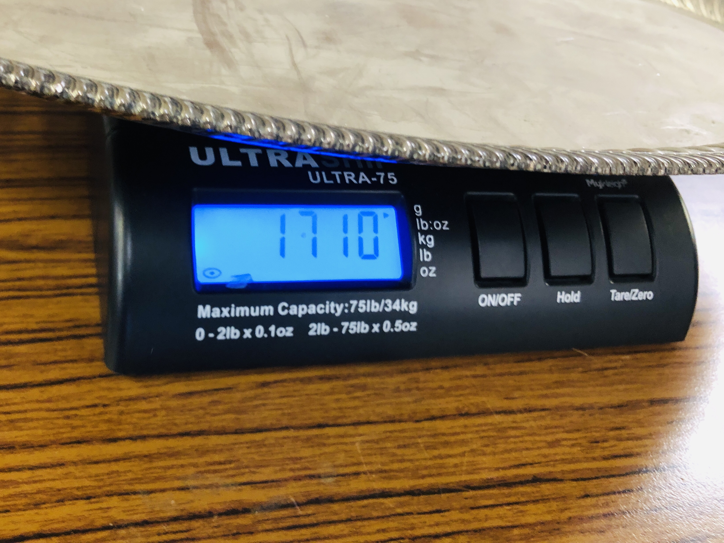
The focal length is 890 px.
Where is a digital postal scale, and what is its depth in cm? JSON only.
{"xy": [370, 256], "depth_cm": 29.8}
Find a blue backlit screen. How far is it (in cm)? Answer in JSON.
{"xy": [295, 243], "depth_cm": 29.4}
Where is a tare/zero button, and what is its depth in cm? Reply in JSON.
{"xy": [627, 237], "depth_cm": 32.4}
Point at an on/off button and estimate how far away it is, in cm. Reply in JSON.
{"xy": [497, 238], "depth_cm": 30.9}
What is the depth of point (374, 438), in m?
0.291
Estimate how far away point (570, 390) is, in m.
0.322
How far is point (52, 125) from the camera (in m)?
0.398
